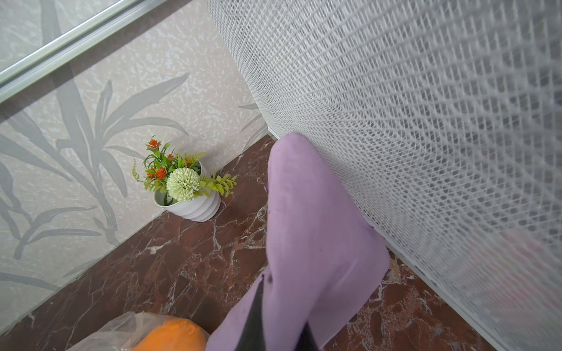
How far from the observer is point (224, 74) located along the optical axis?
506 mm

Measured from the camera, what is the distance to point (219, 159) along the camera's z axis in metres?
0.62

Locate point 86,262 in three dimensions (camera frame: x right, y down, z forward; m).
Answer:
(-0.561, 0.239, 0.586)

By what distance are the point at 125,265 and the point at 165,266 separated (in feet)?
0.46

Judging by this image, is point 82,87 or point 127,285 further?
point 127,285

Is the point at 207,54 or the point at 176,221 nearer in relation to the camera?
the point at 207,54

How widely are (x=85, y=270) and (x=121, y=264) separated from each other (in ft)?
0.55

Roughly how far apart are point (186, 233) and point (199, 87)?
35.1cm

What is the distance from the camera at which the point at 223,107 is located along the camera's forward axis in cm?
54.9

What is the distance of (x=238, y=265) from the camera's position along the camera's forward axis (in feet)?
1.36

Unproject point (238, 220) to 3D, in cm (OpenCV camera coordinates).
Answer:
(-8.8, 10.0, 48.2)

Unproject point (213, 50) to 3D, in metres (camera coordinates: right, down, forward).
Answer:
(-0.144, -0.280, 0.468)

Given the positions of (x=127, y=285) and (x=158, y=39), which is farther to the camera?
(x=127, y=285)

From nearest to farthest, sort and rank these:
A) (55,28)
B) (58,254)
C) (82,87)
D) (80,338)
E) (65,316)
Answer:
(55,28) < (82,87) < (80,338) < (65,316) < (58,254)

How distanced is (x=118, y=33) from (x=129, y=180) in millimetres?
318

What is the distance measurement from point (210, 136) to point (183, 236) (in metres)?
0.27

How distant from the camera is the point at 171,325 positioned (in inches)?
12.86

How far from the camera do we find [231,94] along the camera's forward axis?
1.778ft

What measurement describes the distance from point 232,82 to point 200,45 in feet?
0.34

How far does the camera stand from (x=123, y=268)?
51.9 cm

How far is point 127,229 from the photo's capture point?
59.6 centimetres

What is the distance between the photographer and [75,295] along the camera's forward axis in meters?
0.52

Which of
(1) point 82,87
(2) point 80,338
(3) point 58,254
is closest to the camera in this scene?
(1) point 82,87
